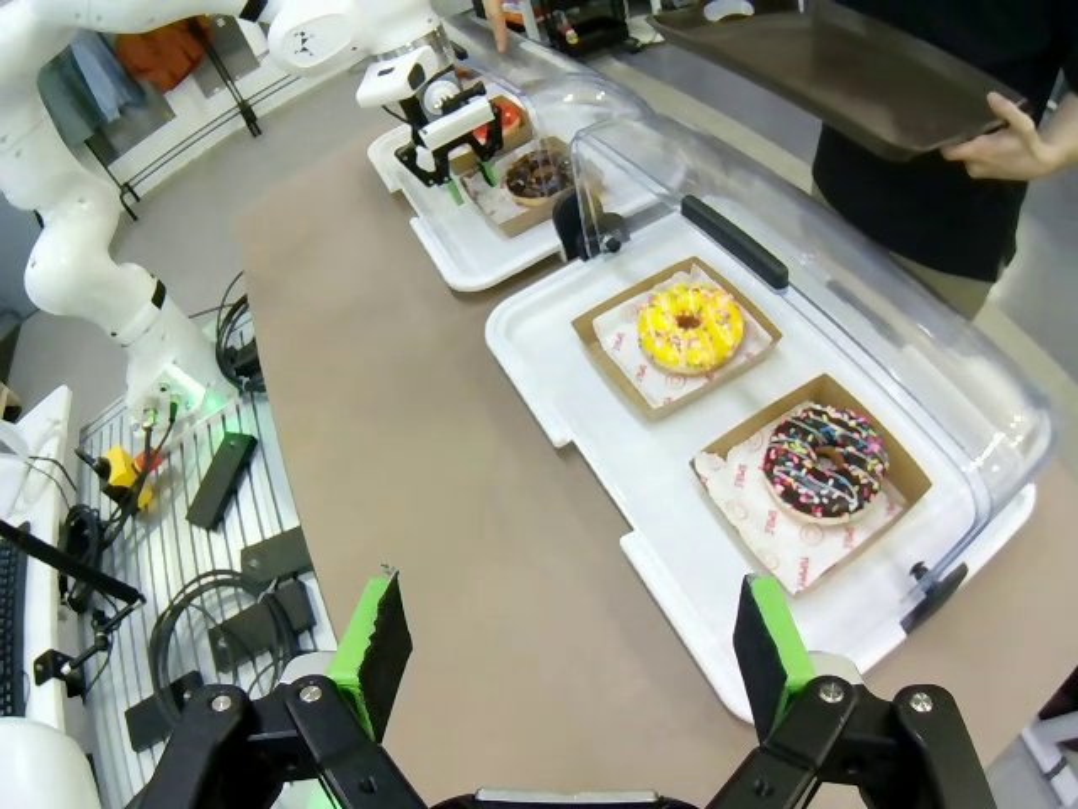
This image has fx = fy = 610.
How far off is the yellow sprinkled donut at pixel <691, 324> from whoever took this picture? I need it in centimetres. 52.6
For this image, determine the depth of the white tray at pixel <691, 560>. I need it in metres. 0.439
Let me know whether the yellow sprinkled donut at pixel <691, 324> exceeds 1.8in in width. Yep
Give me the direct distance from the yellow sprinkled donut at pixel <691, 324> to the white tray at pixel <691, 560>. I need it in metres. 0.209
